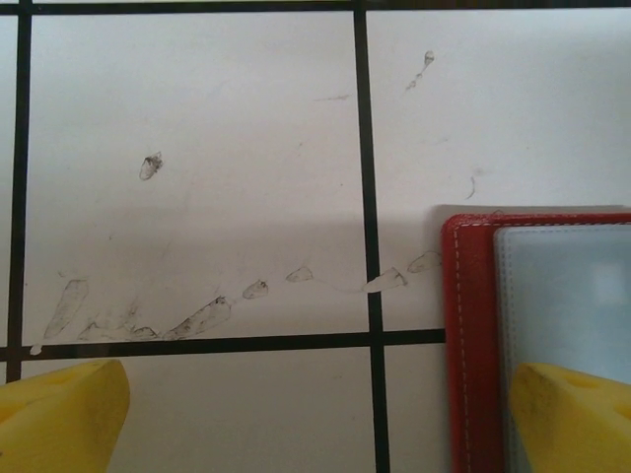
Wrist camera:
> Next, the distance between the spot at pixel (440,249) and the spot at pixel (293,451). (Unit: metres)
0.069 m.
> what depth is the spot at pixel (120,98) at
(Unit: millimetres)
113 mm.
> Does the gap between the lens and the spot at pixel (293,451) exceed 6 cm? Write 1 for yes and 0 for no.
1
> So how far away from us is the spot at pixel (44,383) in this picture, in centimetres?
7.8 cm.
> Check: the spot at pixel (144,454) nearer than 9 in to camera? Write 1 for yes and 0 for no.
1
